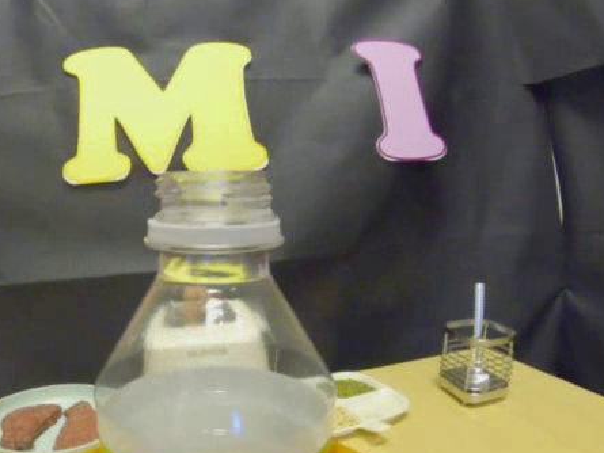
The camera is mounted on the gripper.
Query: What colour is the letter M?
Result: Yellow
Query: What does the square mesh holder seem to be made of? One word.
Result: Metal
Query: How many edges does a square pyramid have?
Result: Eight edges
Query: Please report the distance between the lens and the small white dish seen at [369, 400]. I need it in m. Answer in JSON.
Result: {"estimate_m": 0.483}
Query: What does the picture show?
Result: A clear bottle stands in front of a table with dishes and a wire holder, with two large letters on a dark backdrop.
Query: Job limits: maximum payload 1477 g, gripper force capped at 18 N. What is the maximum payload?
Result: 1477 g
